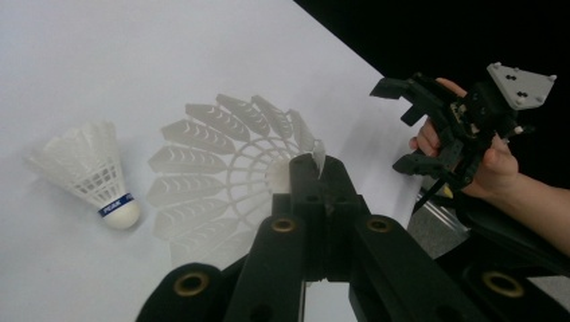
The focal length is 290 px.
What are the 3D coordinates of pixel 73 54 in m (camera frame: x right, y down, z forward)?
(-0.207, -0.104, 0.283)

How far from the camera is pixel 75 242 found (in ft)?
0.706

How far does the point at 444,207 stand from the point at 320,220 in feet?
5.419

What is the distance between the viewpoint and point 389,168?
0.404 metres

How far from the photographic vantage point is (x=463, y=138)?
0.303 meters

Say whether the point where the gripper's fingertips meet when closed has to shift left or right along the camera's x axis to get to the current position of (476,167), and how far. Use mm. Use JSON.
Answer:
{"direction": "right", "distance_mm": 179}

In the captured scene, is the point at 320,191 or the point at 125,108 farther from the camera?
the point at 125,108

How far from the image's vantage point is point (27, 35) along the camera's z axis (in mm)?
273

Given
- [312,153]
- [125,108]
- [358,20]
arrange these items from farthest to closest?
1. [358,20]
2. [125,108]
3. [312,153]

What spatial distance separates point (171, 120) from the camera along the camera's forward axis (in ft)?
0.971

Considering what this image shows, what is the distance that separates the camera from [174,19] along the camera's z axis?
0.363 m

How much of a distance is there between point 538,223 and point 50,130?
57.2cm

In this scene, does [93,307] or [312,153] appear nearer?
[312,153]

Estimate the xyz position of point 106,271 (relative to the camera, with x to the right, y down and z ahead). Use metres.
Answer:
(-0.132, 0.083, 0.215)

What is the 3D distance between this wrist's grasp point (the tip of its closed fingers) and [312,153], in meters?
0.034

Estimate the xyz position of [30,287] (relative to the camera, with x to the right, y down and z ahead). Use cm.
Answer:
(-17.0, 8.5, 19.3)

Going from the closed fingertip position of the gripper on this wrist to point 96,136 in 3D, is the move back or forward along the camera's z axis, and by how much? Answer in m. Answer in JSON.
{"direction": "forward", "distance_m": 0.097}

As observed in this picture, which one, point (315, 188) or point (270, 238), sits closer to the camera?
point (270, 238)

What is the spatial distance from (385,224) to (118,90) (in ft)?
0.979

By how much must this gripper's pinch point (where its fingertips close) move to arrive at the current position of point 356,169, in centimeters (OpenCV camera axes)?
(8.3, 0.6, 26.3)

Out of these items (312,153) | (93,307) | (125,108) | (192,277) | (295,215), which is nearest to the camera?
(192,277)

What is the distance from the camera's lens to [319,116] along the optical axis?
1.291 ft

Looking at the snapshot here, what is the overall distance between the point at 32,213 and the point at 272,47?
1.097 feet

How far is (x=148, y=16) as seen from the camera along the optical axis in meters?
0.347

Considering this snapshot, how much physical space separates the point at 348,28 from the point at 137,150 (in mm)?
612

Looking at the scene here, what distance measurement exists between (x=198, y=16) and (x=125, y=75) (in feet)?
0.468

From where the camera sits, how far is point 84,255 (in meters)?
0.214
